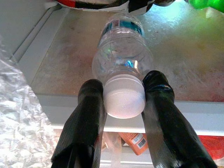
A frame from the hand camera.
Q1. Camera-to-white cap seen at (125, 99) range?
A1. About 0.087 m

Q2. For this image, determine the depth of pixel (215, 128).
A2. About 0.130 m

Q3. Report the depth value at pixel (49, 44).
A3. About 0.214 m

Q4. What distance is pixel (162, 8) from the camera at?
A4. About 0.314 m

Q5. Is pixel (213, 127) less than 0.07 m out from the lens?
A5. No

